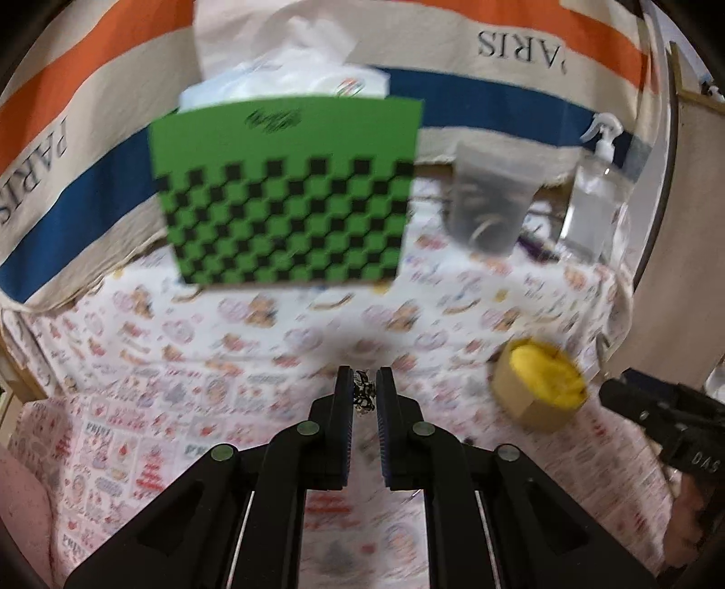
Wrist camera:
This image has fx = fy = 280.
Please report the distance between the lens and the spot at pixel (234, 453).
roughly 0.061 m
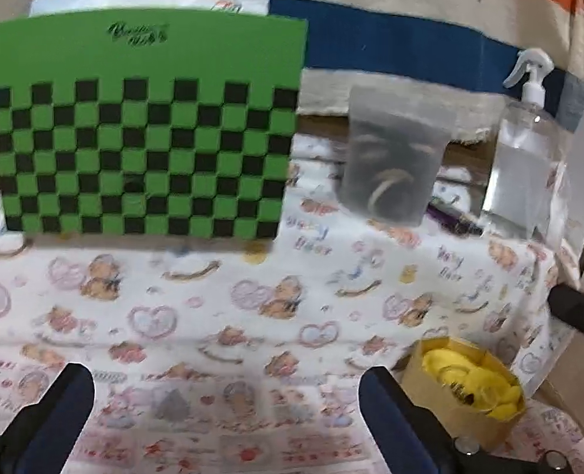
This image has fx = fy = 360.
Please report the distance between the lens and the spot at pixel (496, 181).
roughly 0.351 m
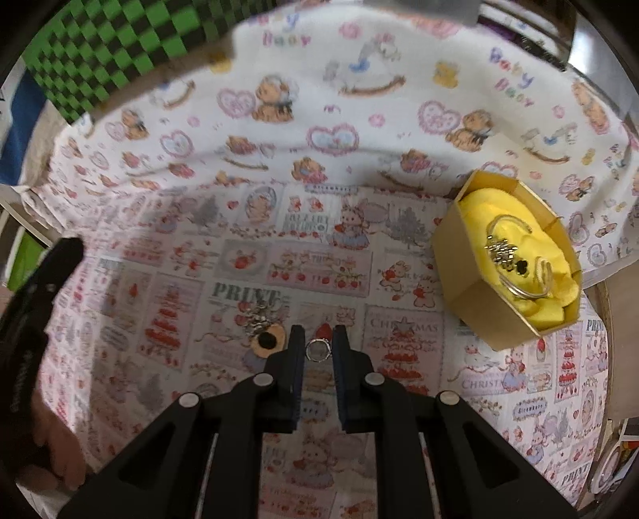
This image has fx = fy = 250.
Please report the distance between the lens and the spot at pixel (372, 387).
roughly 0.073 m
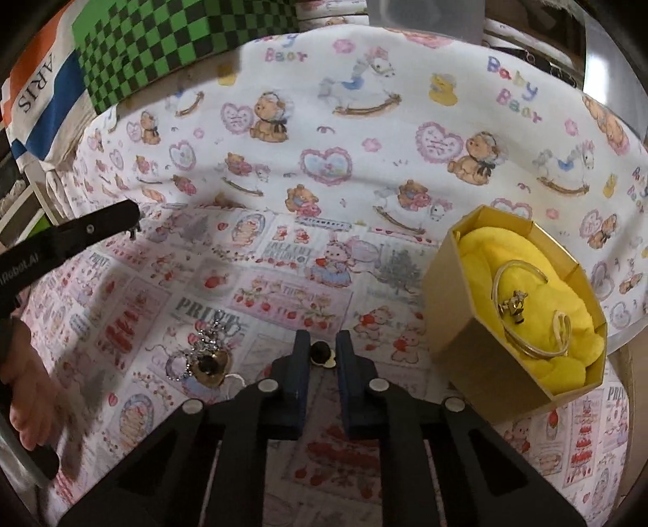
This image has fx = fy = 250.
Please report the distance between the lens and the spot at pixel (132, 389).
roughly 0.105 m
